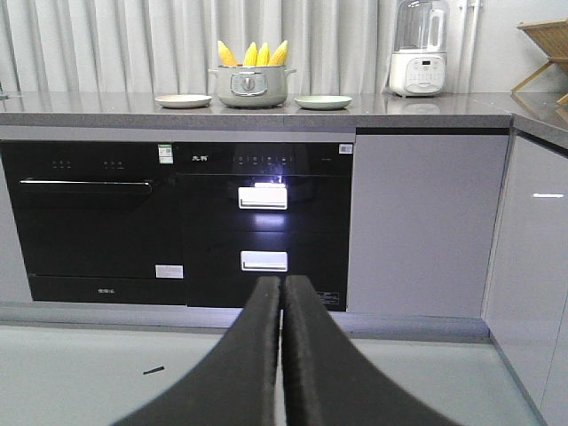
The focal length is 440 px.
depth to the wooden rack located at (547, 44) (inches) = 65.4
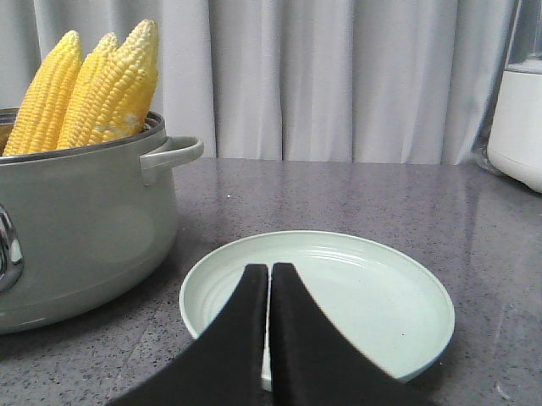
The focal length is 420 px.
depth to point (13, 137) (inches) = 15.6
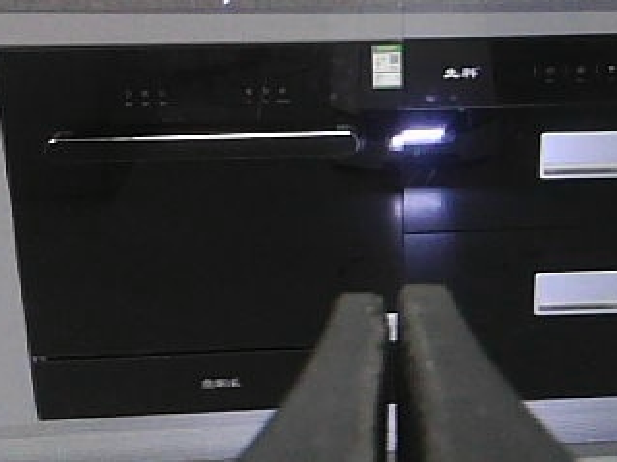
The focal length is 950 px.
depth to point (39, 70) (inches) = 54.5
